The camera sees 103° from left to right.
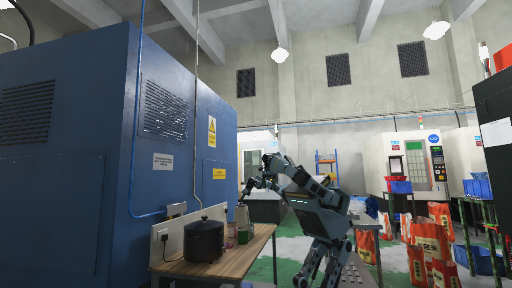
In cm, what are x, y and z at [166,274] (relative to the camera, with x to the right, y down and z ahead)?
(-48.8, 71.2, 111.6)

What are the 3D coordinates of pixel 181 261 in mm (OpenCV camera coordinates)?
(-441, 696, 1212)

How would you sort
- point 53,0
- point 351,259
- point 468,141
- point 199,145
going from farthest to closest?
1. point 53,0
2. point 468,141
3. point 351,259
4. point 199,145

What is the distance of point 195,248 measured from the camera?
116.2 centimetres

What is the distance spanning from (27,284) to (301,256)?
9.964 feet

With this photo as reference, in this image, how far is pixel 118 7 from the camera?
22.333 ft

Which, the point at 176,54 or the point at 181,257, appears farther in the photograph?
the point at 176,54

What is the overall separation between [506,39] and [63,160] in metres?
10.907

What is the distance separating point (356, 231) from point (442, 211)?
2.051m

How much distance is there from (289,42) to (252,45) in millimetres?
1651

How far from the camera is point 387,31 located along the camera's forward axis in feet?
24.144

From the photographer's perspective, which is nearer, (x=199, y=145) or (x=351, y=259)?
(x=199, y=145)

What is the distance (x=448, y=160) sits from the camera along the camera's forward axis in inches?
192.42

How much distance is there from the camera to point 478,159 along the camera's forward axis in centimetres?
427.1

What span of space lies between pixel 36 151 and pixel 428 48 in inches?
383.58

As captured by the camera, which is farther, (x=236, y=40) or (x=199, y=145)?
(x=236, y=40)

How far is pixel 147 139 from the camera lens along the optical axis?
4.211ft

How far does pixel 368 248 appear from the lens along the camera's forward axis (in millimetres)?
2889

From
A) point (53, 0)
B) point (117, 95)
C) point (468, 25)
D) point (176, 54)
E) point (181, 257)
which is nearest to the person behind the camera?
point (117, 95)

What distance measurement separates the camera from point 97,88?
3.904ft

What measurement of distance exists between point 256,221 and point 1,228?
4562 mm

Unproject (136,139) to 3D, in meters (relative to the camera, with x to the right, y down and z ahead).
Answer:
(-0.702, -0.026, 1.201)

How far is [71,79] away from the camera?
4.126 feet
